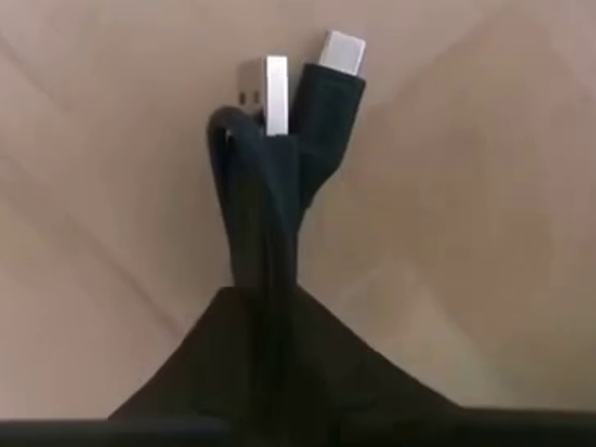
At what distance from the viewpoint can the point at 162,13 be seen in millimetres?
94

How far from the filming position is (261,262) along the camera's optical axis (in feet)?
0.32

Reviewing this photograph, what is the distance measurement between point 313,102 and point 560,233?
2.41 inches

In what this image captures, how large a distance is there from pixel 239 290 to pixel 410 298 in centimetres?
4.1

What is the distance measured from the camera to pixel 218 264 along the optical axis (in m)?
0.11

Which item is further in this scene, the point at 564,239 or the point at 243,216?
the point at 564,239

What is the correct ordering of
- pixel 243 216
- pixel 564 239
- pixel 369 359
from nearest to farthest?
1. pixel 369 359
2. pixel 243 216
3. pixel 564 239

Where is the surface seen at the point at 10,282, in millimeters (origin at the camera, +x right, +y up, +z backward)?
(-61, -13, -105)

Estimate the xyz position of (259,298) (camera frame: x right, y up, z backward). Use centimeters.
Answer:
(-0.7, -1.4, -9.8)

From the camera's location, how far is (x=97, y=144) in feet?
0.33

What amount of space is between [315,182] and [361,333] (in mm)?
38

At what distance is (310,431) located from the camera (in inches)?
2.94

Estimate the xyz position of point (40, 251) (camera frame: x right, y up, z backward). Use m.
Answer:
(-0.054, -0.006, -0.105)

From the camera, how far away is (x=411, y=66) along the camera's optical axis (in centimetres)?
10.6

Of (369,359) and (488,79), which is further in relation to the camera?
(488,79)

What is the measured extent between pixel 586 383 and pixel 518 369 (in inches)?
0.68

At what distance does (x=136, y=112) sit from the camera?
0.10 m

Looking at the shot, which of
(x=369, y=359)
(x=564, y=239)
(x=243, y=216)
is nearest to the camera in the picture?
(x=369, y=359)

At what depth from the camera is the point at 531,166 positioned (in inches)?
4.59

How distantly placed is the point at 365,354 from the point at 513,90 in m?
0.06

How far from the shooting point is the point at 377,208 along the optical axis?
0.11 meters

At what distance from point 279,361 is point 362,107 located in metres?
0.05

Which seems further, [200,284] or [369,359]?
[200,284]
